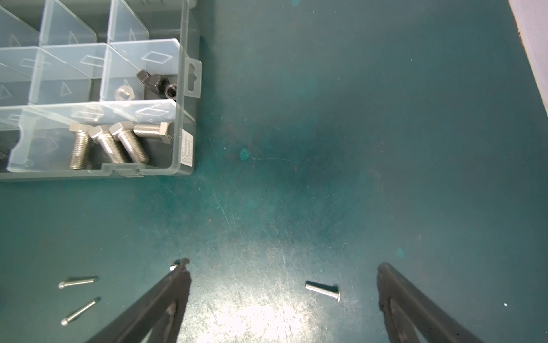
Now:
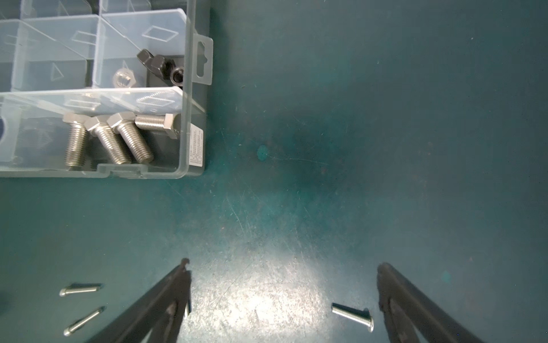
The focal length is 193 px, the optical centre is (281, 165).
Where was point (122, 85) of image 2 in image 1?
[123, 99]
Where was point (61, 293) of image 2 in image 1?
[60, 286]
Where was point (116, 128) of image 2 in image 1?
[117, 135]
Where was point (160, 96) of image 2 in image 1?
[157, 107]
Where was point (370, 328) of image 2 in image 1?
[337, 299]
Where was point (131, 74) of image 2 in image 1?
[130, 90]
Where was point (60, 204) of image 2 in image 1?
[61, 205]
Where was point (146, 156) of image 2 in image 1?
[143, 159]
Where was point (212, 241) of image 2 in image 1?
[201, 232]
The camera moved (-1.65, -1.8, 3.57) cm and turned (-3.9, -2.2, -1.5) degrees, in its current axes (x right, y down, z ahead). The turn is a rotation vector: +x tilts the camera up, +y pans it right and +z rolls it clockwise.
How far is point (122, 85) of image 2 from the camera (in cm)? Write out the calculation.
Match in image 1: (123, 99)
Lens distortion: small
Without the rotation = (123, 99) rotated by (3.9, 2.2, 1.5) degrees = (133, 82)
Parallax in x = 133 - 122 = 11 px
Pixels from centre = 133 - 281 = -148 px
Depth = (focal length × move right - pixels from centre × move ahead) / parallax = (193 × (-1.65) - (-148) × 3.57) / 11 = (-318.45 - (-528.36)) / 11 = 209.91 / 11 = 19.1 cm
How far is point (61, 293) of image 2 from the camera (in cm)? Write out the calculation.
Match in image 1: (60, 286)
Lens distortion: small, but non-square pixels can throw off triangulation
Estimated depth ≈ 20.1 cm
